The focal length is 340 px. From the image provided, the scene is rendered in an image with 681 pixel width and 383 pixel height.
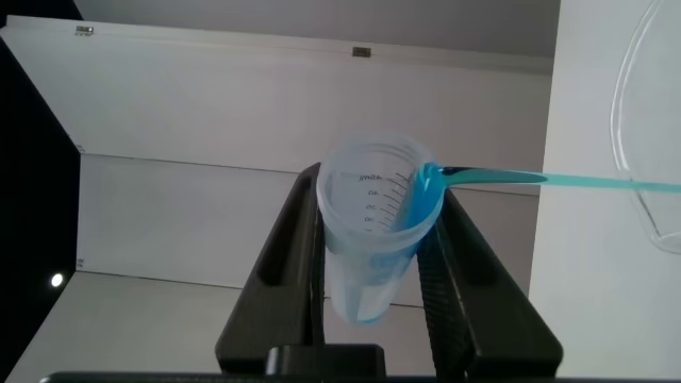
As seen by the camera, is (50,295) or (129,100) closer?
(129,100)

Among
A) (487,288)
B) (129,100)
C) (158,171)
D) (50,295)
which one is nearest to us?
(487,288)

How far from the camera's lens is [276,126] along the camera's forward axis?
976mm

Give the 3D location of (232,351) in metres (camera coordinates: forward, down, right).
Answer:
(0.064, 0.030, -0.019)

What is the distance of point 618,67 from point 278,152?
0.89 metres

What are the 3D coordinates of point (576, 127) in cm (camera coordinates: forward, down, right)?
(27.0, -5.0, 19.2)

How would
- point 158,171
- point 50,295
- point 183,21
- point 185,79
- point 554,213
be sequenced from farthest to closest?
point 50,295, point 158,171, point 183,21, point 185,79, point 554,213

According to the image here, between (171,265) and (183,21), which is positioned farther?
(171,265)

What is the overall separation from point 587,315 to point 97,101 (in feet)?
3.87

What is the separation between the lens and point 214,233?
1.14m

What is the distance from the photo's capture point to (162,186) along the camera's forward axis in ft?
3.74

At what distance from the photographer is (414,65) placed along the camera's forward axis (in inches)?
31.89

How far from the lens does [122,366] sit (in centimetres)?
100.1

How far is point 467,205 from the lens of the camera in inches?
42.59

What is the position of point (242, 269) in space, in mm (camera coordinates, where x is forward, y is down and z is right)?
(1145, 265, -307)

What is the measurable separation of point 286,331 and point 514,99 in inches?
36.66

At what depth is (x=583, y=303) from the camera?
9.69 inches

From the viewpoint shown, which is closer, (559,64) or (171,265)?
(559,64)

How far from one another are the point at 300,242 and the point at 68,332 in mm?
1339

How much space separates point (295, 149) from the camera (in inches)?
40.56

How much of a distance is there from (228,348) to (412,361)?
3.591ft

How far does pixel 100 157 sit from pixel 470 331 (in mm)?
1358

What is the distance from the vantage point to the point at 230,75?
0.88 m
